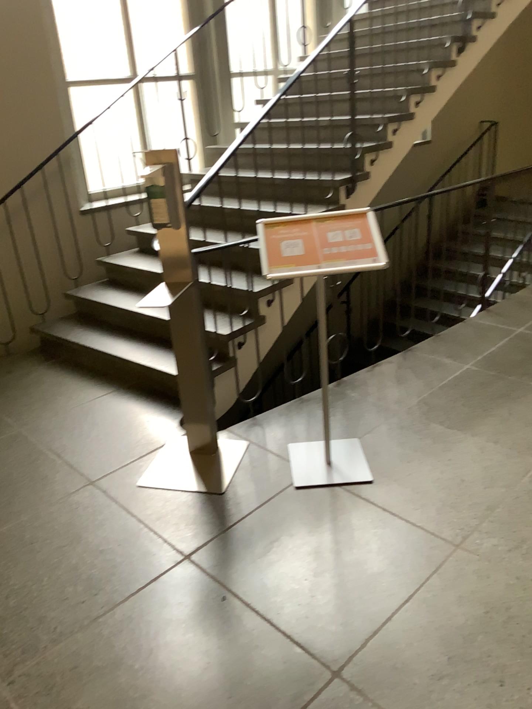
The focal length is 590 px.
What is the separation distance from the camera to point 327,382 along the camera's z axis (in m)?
3.26

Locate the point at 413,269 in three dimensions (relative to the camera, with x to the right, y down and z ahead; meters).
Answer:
(0.91, -0.48, 3.62)

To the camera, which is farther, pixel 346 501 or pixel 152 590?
pixel 346 501

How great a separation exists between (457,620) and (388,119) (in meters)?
3.63

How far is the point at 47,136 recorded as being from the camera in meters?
4.21

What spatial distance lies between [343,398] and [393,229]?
41.1 inches

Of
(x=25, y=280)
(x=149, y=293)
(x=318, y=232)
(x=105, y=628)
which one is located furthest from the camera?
(x=25, y=280)

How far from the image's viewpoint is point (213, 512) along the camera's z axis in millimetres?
2332

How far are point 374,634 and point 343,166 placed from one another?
119 inches

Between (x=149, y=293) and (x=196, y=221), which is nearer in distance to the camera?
(x=149, y=293)

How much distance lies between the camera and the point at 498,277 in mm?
4082

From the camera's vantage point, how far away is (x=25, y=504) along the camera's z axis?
2.46 meters

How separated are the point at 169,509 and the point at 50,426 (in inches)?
42.0

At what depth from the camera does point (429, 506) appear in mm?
2275

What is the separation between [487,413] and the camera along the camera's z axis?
2885 millimetres

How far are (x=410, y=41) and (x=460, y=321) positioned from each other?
196 centimetres

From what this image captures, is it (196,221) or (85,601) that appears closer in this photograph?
(85,601)

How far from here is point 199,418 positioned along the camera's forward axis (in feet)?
8.55

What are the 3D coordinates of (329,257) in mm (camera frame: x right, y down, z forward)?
(239, -328, 2162)

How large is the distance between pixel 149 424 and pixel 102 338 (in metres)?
1.02

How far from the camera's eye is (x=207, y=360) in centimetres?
293

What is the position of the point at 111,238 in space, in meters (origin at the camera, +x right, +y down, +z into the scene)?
(-1.26, -0.89, 4.82)

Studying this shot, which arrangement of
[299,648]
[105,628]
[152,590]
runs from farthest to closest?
[152,590] → [105,628] → [299,648]
